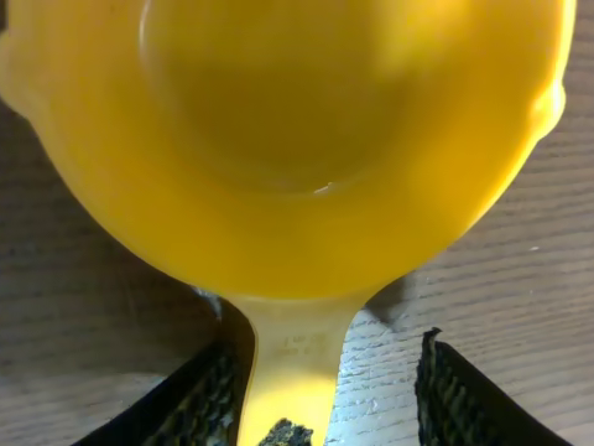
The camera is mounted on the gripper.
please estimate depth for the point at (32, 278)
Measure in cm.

7.9 cm

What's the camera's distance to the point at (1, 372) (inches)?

3.4 in

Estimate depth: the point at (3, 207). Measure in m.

0.074 m

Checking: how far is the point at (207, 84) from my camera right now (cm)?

7.2 cm

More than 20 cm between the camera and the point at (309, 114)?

Nope

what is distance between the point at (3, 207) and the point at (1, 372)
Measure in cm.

3.6 cm

